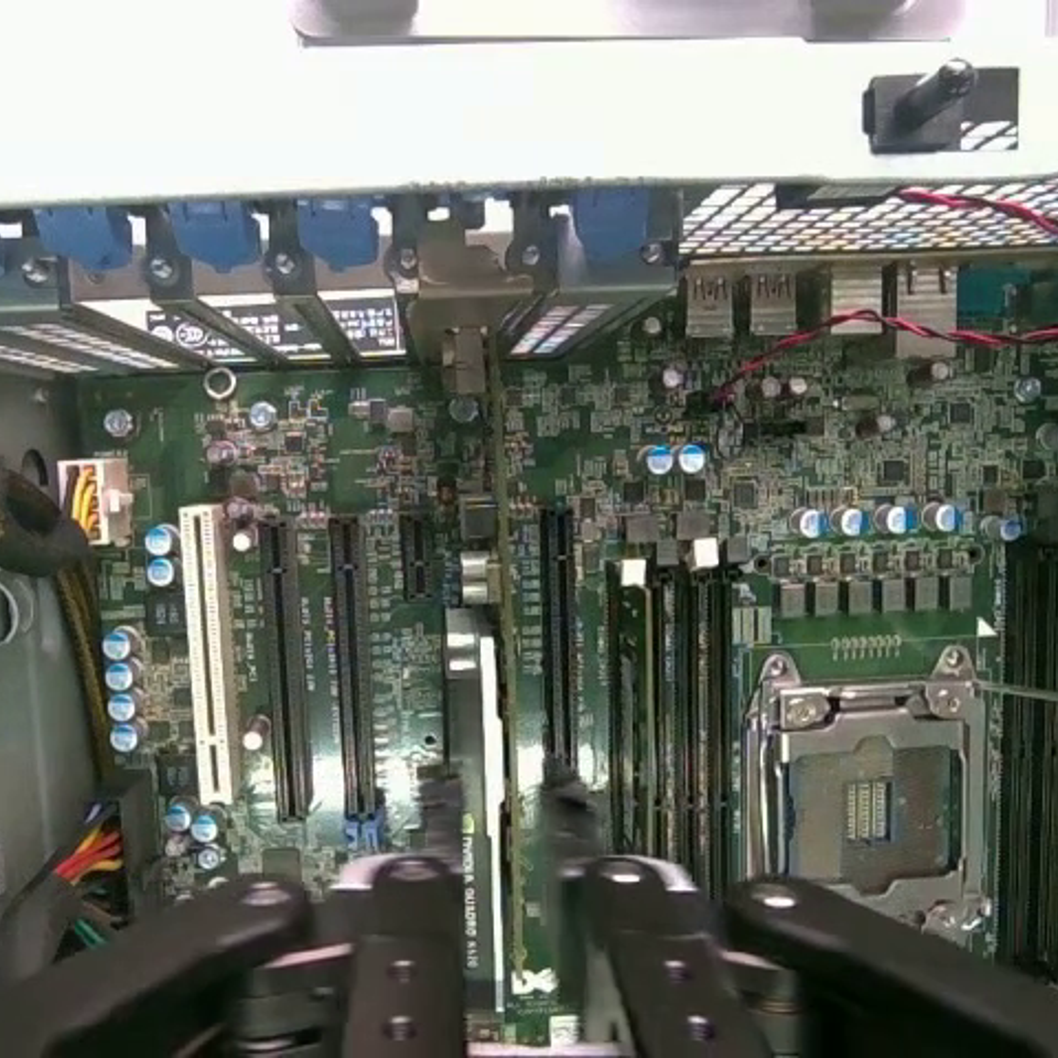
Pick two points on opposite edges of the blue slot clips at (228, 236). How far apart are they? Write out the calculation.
True size ≈ 1.2 cm
Edges: (178, 238), (259, 235)
Size in the image = √((259 − 178)² + (238 − 235)²) = 81 px
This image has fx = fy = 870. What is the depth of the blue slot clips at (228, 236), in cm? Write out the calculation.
Distance = focal length × true size ÷ size in the image = 870 × 1.2 ÷ 81 = 12.9 cm
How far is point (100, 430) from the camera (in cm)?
25.1
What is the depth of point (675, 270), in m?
0.146
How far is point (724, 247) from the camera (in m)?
0.211
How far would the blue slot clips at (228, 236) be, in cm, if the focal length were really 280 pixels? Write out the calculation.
Distance = focal length × true size ÷ size in the image = 280 × 1.2 ÷ 81 = 4.1 cm
